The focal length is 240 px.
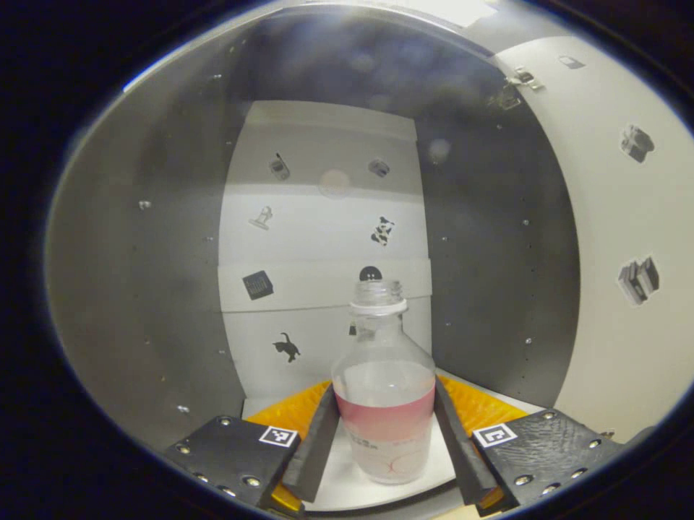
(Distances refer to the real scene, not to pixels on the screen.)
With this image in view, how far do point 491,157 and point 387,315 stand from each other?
29.5 cm

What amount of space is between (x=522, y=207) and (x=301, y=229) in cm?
30.6

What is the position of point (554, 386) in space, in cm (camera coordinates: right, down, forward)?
(23.1, 17.3, 14.4)

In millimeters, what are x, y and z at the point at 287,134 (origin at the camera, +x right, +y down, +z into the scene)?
(-118, -253, 351)

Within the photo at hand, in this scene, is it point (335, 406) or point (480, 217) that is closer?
point (335, 406)

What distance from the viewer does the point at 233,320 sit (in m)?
0.30

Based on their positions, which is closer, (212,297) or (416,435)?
(416,435)

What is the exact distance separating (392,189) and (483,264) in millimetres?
222

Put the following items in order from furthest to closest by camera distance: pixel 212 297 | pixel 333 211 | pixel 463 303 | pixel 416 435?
pixel 333 211 > pixel 463 303 > pixel 212 297 > pixel 416 435

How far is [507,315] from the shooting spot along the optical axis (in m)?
0.24

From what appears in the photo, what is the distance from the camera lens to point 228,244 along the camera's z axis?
1.020 ft

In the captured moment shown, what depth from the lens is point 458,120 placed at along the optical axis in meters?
0.29

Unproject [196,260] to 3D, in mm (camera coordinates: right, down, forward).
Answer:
(-173, 0, 223)

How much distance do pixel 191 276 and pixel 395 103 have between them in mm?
487

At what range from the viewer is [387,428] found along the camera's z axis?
3.57 inches

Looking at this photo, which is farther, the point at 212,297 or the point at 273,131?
the point at 273,131

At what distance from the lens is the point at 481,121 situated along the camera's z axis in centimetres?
24.4

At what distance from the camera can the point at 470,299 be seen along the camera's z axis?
303 mm

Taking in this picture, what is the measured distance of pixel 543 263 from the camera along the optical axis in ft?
0.61

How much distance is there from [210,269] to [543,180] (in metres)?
0.42

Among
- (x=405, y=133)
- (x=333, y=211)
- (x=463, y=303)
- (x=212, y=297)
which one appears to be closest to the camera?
(x=212, y=297)

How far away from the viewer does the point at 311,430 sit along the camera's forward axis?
0.08 meters
